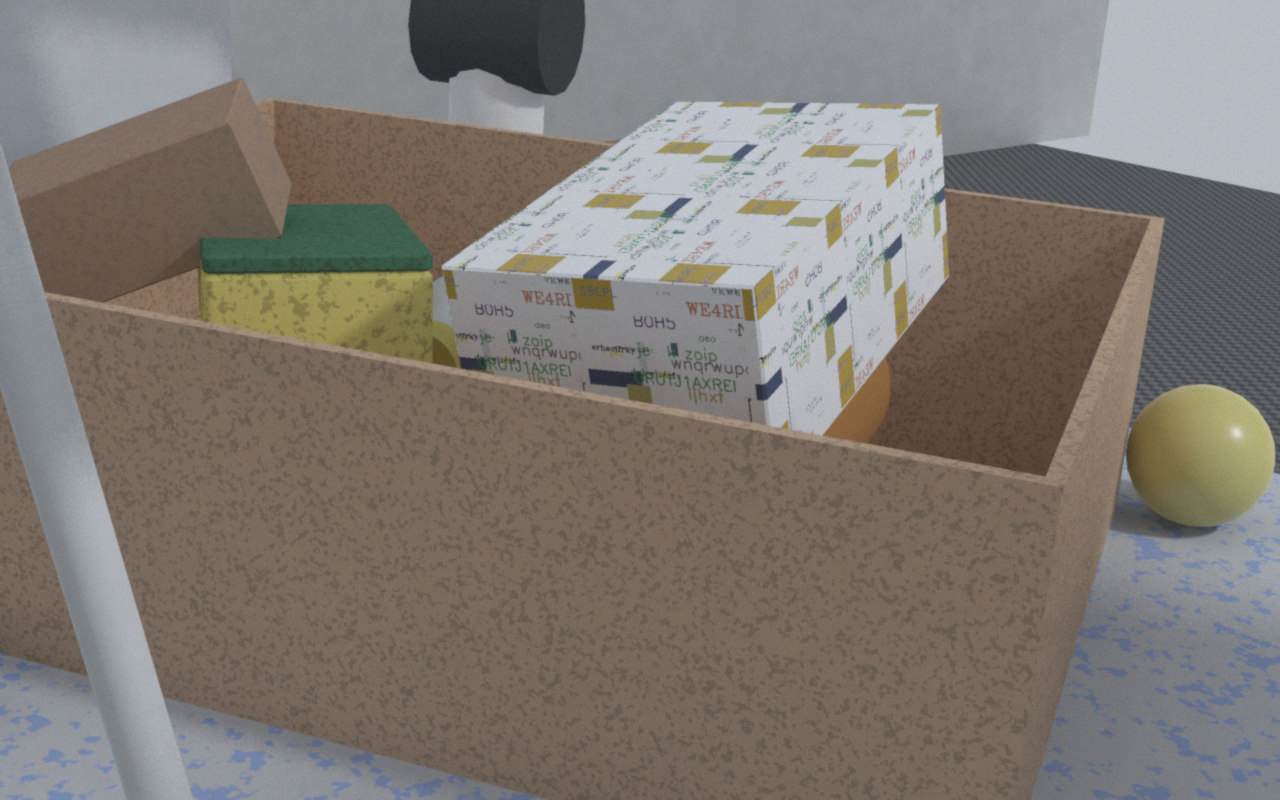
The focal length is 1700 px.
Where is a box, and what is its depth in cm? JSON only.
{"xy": [150, 194], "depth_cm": 55.7}
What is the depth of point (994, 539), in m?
0.402
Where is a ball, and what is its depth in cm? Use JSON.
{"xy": [1200, 455], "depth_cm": 64.9}
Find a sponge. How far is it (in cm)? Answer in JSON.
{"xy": [326, 281], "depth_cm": 54.4}
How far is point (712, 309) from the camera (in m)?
0.451
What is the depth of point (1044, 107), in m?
5.573
